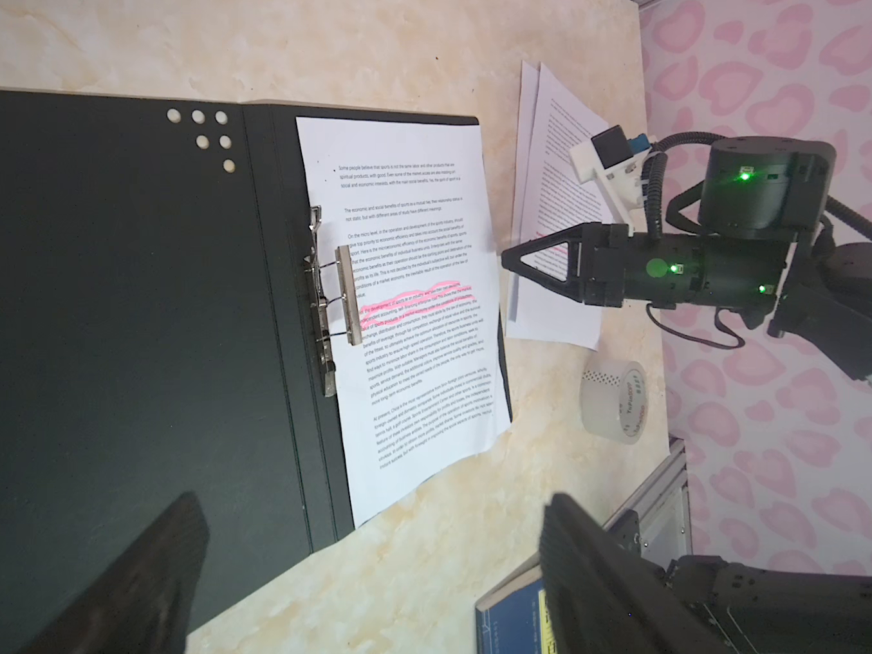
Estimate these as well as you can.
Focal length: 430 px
Prompt: If the arm carries something sideways from the black folder to the metal spine clip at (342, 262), which direction does it move across the picture, right or left?
Response: Right.

Prompt: If this photo were mirrored left-to-right, would the black folder then appear to the right of the metal spine clip?
Response: Yes.

